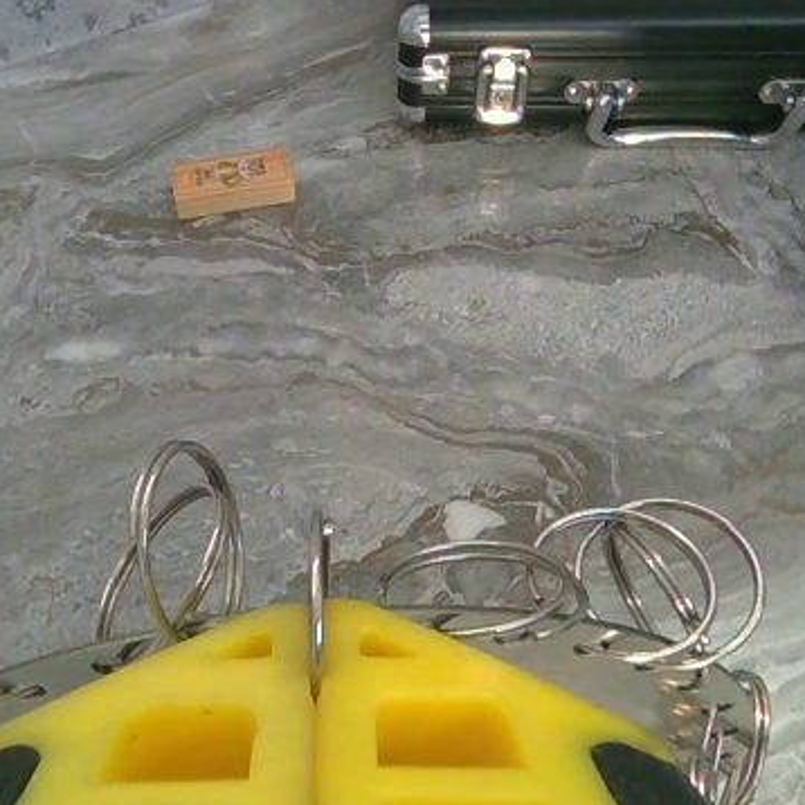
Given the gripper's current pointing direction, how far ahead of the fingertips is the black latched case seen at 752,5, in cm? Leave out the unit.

38.0

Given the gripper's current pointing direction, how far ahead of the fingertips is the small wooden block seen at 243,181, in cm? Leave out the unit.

35.7

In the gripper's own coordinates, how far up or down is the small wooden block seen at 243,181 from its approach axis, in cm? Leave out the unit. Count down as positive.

5.4

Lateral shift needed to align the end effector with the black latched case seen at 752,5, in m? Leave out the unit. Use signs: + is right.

0.214

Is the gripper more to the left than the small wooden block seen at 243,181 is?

no

